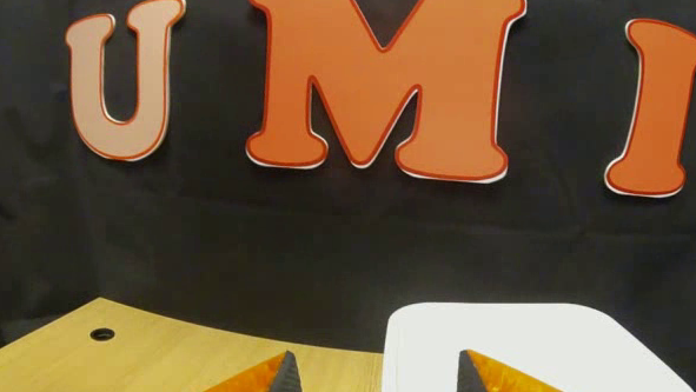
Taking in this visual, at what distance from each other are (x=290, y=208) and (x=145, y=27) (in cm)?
37.5

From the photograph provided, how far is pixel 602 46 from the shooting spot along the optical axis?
35.9 centimetres

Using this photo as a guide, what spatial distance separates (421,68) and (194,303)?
586mm

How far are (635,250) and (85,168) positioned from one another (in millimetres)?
935

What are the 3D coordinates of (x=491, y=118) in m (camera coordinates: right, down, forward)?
(0.171, -0.106, 0.420)

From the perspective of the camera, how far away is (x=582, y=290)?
0.489 meters

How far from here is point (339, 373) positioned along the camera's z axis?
1.766ft

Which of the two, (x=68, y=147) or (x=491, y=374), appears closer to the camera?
(x=491, y=374)

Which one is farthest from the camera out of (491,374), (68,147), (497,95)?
(68,147)

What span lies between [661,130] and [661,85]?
0.071 meters

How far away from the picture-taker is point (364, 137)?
1.494 feet

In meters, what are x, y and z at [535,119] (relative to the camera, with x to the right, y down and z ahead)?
(0.228, -0.107, 0.413)

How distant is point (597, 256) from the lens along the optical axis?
0.464 metres

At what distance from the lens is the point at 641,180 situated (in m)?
0.410

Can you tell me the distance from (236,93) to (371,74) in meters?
0.178

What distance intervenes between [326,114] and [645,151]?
437 mm

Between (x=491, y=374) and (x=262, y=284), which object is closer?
(x=491, y=374)

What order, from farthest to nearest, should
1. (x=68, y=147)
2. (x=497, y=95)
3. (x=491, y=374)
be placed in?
1. (x=68, y=147)
2. (x=497, y=95)
3. (x=491, y=374)

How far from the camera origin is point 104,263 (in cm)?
64.9

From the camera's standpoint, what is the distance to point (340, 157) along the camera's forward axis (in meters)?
0.473

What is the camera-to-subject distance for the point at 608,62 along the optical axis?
36.5 cm

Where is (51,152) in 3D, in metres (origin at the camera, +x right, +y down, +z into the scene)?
(-0.591, -0.097, 0.571)

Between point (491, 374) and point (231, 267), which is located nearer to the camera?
point (491, 374)
